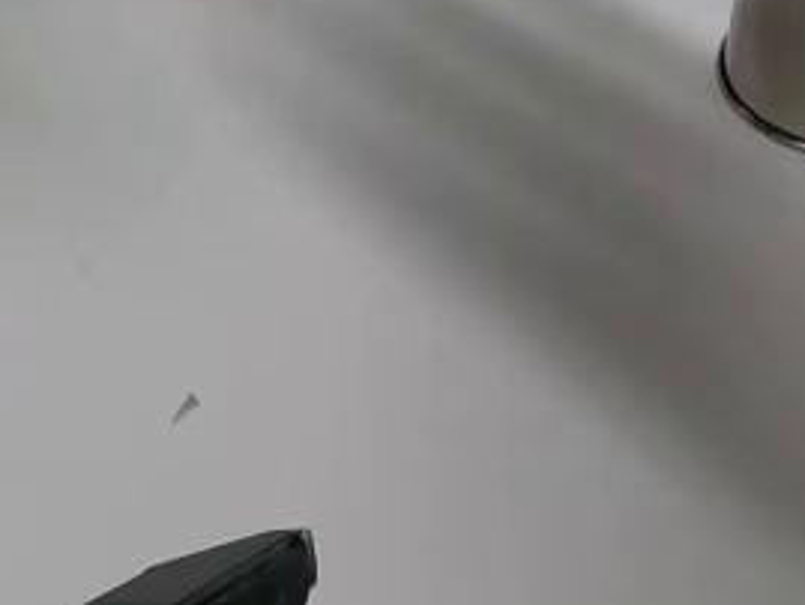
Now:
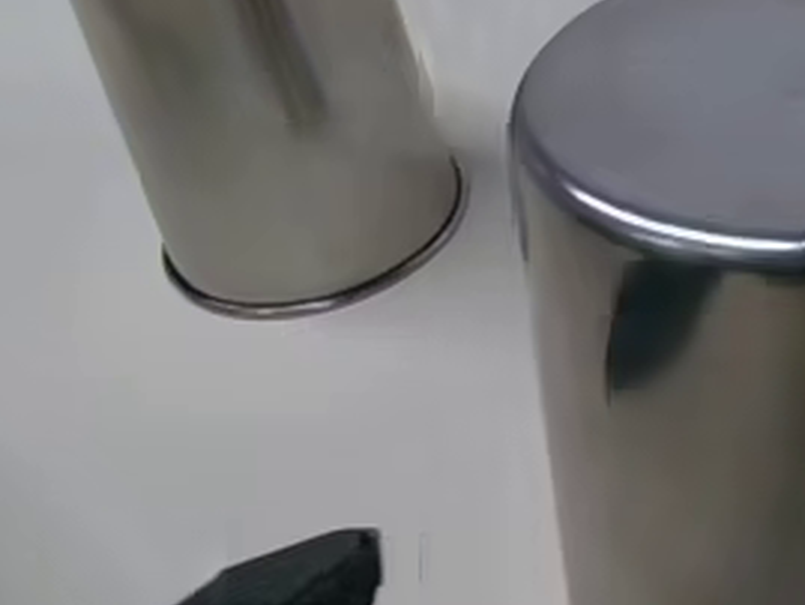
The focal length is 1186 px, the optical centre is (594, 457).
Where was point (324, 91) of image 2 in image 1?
out of view
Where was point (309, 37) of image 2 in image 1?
out of view
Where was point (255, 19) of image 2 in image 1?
out of view
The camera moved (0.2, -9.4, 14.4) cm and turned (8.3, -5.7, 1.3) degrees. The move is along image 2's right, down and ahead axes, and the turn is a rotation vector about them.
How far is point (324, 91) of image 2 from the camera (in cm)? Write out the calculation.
In image 1: out of view, so can't triangulate
Depth by eye ≈ 20.2 cm
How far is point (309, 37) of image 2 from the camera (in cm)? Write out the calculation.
In image 1: out of view, so can't triangulate
Depth by eye ≈ 19.6 cm
